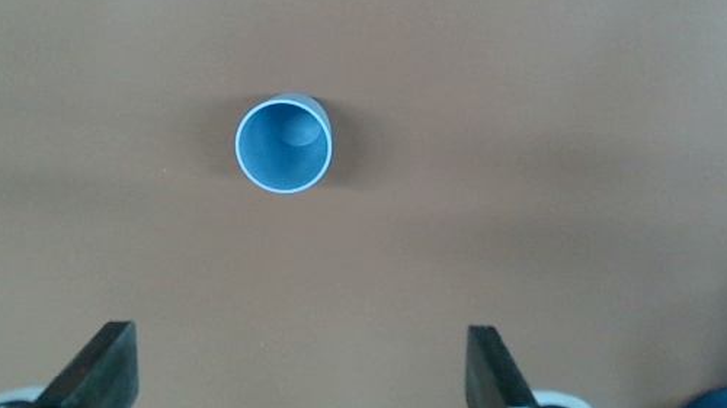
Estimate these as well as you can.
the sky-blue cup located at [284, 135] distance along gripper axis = 40 cm
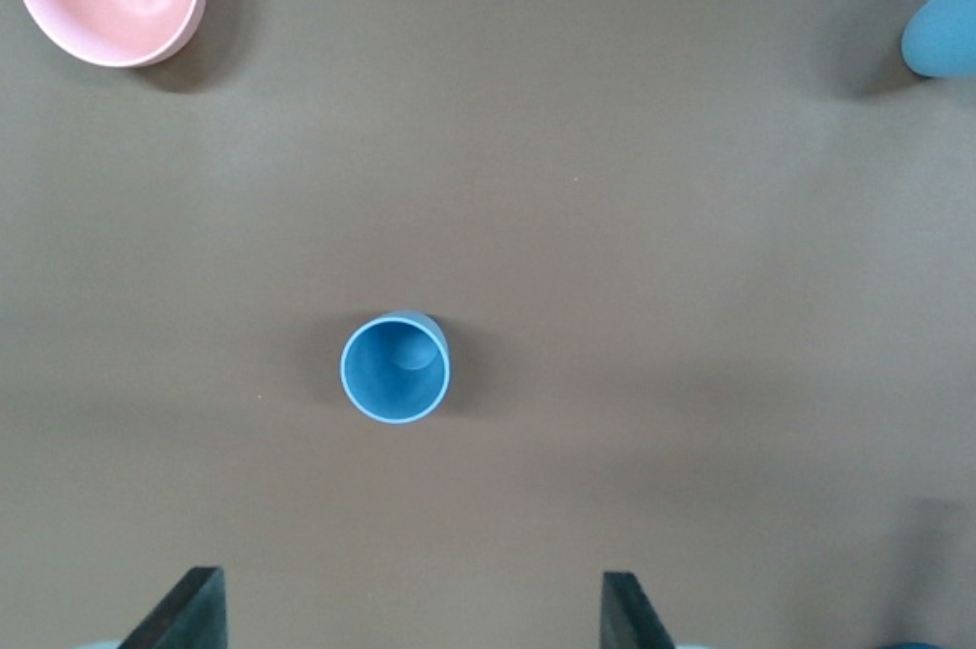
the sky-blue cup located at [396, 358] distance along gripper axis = 41 cm
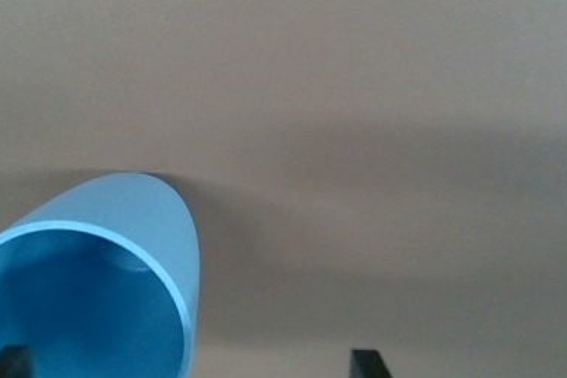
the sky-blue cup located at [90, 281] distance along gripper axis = 10 cm
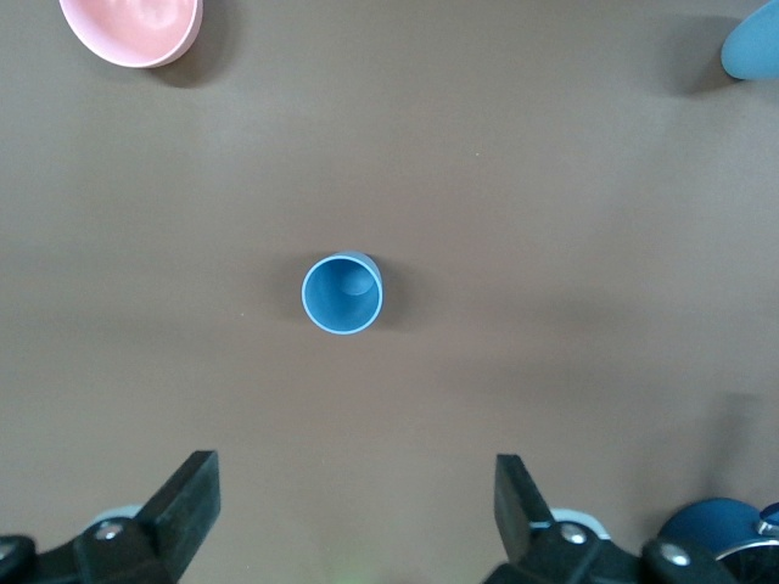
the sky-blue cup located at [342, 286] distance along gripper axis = 40 cm
